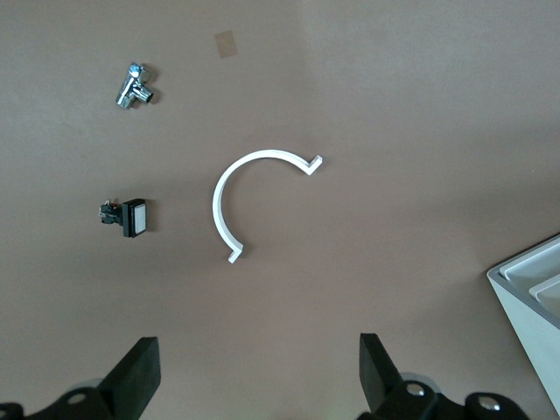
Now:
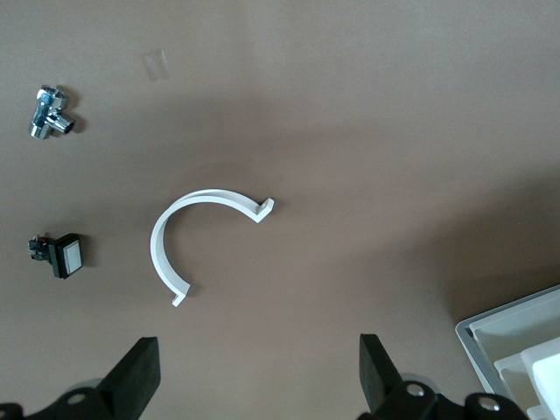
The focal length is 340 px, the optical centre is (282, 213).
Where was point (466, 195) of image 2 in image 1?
[486, 146]
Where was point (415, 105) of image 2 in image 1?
[438, 68]
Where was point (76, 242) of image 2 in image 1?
[143, 205]
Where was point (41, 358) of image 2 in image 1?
[97, 330]
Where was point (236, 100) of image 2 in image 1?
[291, 70]
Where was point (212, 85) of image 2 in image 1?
[271, 58]
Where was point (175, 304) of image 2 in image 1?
[231, 260]
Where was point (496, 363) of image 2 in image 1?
[531, 290]
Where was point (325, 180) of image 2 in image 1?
[365, 137]
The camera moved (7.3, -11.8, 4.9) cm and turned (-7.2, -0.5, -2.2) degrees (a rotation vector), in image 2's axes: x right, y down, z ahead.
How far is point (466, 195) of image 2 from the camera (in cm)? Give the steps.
Same point in image 1: (486, 146)
Lens distortion: small
With the camera's turn undone = (486, 146) rotated by (7.2, 0.5, 2.2) degrees = (500, 108)
Shift in y = 108 - 195 = -87 px
Pixels from centre = 108 - 213 = -105 px
Depth = (focal length · move down - pixels from centre · move ahead) / shift = (340 · (-11.8) - (-105) · 4.9) / (-87) = (-4012 - (-514.5)) / (-87) = -3497.5 / (-87) = 40.2 cm
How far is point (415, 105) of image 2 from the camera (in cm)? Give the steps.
Same point in image 1: (438, 68)
Lens distortion: small
With the camera's turn undone = (438, 68) rotated by (7.2, 0.5, 2.2) degrees = (458, 20)
Shift in y = 20 - 105 = -85 px
Pixels from centre = 20 - 213 = -193 px
Depth = (focal length · move down - pixels from centre · move ahead) / shift = (340 · (-11.8) - (-193) · 4.9) / (-85) = (-4012 - (-945.7)) / (-85) = -3066.3 / (-85) = 36.1 cm
